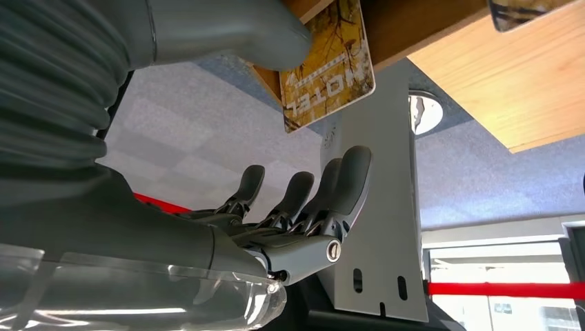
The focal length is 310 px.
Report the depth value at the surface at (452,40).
approx. 23.8cm

